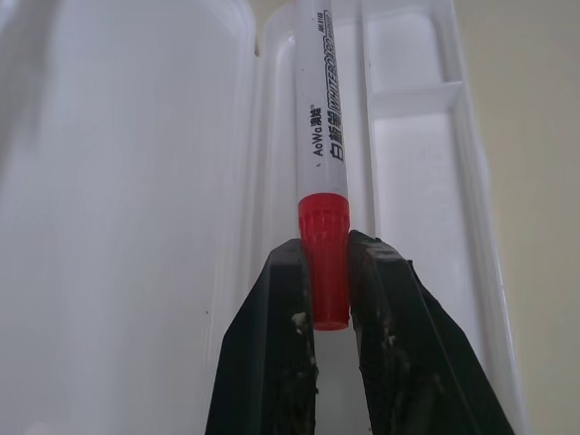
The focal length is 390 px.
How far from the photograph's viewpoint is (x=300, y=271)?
0.261 ft

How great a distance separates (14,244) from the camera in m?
0.095

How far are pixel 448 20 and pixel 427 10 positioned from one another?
0.012m

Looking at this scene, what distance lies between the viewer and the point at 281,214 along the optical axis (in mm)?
166

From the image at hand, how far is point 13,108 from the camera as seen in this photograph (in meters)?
0.098

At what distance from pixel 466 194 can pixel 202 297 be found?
107 mm

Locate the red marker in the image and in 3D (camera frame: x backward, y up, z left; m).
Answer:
(319,158), at (-0.108, 0.016, -0.008)

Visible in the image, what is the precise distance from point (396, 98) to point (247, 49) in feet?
0.249

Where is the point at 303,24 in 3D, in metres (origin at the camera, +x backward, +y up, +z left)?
(-0.131, 0.065, -0.005)

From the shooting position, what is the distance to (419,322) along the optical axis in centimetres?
6.5

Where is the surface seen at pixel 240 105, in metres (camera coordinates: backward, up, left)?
(-0.176, 0.050, 0.022)

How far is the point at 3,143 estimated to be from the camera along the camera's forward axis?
0.313 feet

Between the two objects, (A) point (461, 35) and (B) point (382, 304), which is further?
(A) point (461, 35)

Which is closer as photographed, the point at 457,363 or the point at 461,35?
the point at 457,363

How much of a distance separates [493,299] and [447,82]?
0.092 metres

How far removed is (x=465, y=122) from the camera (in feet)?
0.519

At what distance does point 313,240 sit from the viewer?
0.324 ft

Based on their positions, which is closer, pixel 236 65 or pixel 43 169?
pixel 43 169
